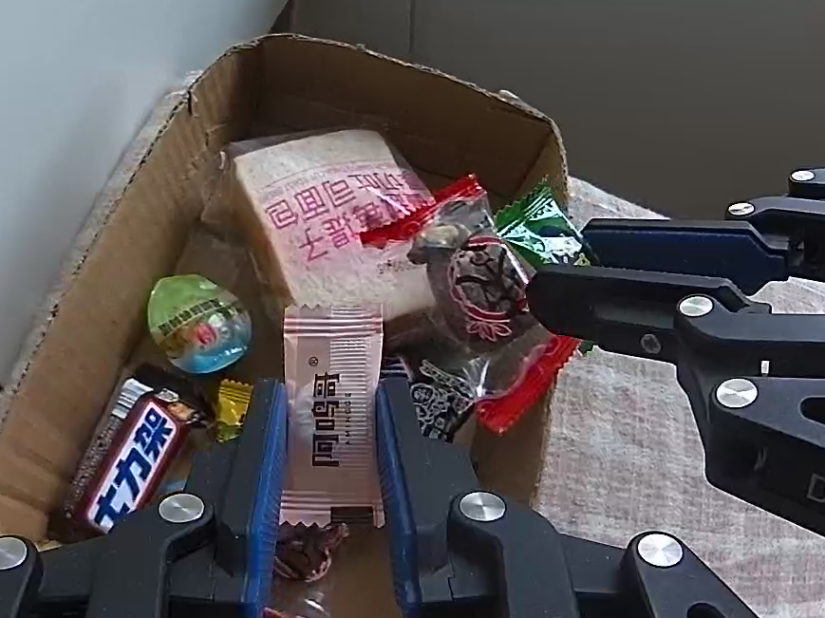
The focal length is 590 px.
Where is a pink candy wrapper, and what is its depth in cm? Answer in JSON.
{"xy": [329, 392], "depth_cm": 11.7}
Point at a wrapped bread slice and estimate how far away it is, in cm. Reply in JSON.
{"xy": [324, 212], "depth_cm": 23.3}
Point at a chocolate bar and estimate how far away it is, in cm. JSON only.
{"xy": [134, 459], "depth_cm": 19.5}
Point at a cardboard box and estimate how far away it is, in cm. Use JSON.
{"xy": [152, 203], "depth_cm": 23.6}
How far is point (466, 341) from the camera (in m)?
0.19
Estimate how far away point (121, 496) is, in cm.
18.5
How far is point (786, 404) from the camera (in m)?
0.07
